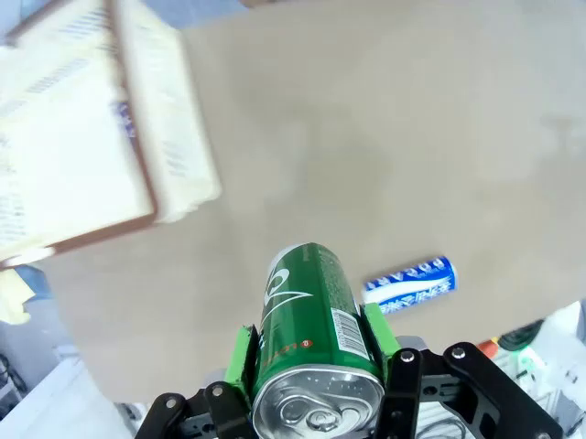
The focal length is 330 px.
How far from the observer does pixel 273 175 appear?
0.444 m

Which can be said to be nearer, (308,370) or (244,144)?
(308,370)

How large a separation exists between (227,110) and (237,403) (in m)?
0.403

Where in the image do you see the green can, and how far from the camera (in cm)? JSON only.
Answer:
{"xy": [306, 319], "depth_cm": 11.9}

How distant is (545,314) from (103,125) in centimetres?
83.0

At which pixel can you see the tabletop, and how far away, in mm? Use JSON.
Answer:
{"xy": [366, 138], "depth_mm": 429}

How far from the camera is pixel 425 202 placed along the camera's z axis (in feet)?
1.480

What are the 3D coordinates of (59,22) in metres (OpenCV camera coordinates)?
(-0.289, -0.259, 0.261)

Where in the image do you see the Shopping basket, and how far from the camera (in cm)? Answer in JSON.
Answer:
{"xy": [81, 138], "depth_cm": 42.5}

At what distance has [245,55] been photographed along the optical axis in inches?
15.62

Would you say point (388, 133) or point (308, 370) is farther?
point (388, 133)

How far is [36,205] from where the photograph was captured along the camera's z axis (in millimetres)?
451

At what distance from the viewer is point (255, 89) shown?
16.17 inches

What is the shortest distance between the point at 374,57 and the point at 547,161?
12.95 inches

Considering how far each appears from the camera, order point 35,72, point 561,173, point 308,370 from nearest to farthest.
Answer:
point 308,370 < point 35,72 < point 561,173

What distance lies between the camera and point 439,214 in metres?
0.455

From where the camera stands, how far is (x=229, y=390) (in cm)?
9.7

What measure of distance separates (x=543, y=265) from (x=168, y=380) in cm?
70.9

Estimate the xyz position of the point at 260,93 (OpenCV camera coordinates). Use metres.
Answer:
(-0.052, -0.192, 0.413)

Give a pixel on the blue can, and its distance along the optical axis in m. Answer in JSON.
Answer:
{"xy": [408, 281], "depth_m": 0.444}

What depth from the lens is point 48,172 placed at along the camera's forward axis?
1.436ft
